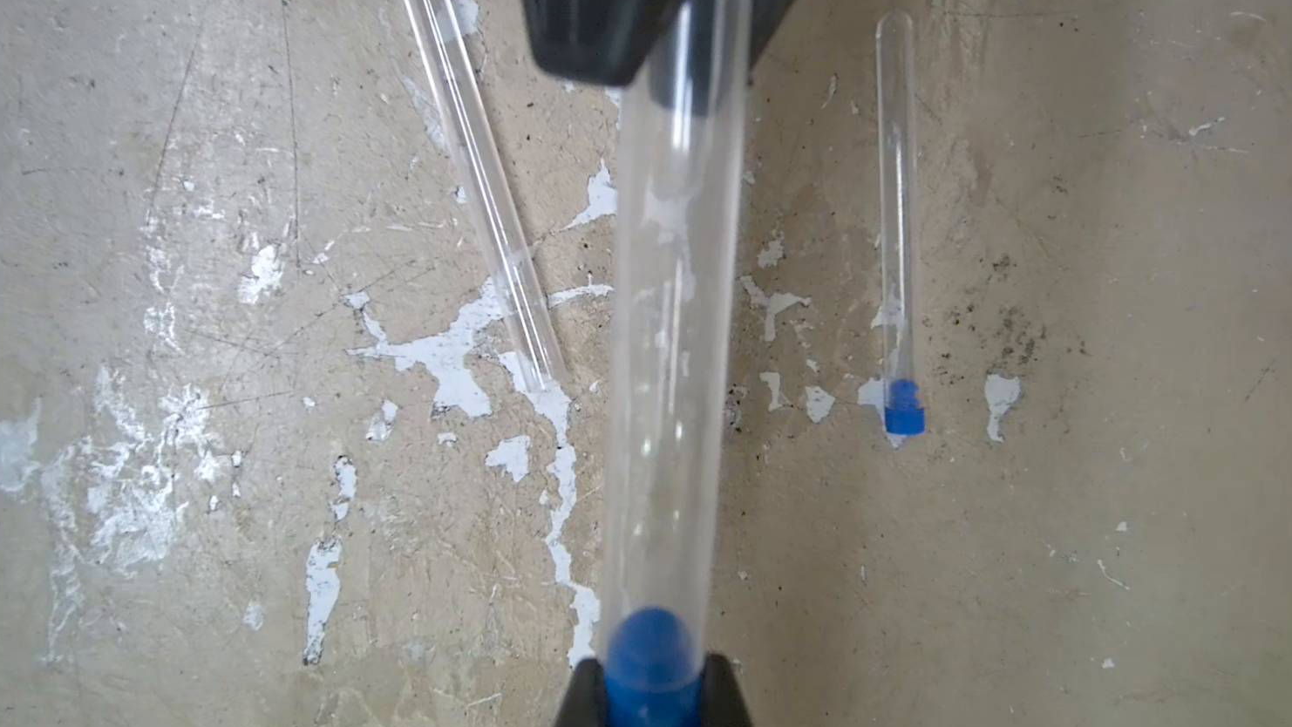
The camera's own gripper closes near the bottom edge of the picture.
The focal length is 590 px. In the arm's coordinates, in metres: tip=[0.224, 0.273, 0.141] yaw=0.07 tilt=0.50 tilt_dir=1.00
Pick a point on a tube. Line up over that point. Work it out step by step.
Tube: pixel (450, 76)
Spot straight below the gripper: (645, 694)
Offset right in the image ≈ -0.029 m
Offset up in the image ≈ 0.131 m
Image right, in the arm's axes = (cos(yaw), sin(yaw)) = (cos(0.07), sin(0.07)) = (0.998, 0.070)
Image up, in the arm's axes = (-sin(yaw), cos(yaw)) = (-0.070, 0.998)
Move = offset right × image right + offset up × image up = -0.029 × (0.998, 0.070) + 0.131 × (-0.070, 0.998) = (-0.038, 0.129) m
Target = tip + move = (0.224, 0.273) + (-0.038, 0.129) = (0.186, 0.402) m
Length of the move = √((-0.038)² + 0.129²) = 0.134 m
Lined up already (within 0.02 m)? 0.134 ≥ 0.02, so no
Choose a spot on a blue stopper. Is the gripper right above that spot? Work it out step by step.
Blue stopper: pixel (654, 657)
Spot straight below the gripper: (645, 694)
Offset right in the image ≈ -0.003 m
Offset up in the image ≈ 0.014 m
Image right, in the arm's axes = (cos(yaw), sin(yaw)) = (cos(0.07), sin(0.07)) = (0.998, 0.070)
Image up, in the arm's axes = (-sin(yaw), cos(yaw)) = (-0.070, 0.998)
Move = offset right × image right + offset up × image up = -0.003 × (0.998, 0.070) + 0.014 × (-0.070, 0.998) = (-0.004, 0.014) m
Target = tip + move = (0.224, 0.273) + (-0.004, 0.014) = (0.220, 0.287) m
Length of the move = √((-0.004)² + 0.014²) = 0.015 m
Lined up (within 0.02 m)? 0.015 < 0.02, so yes
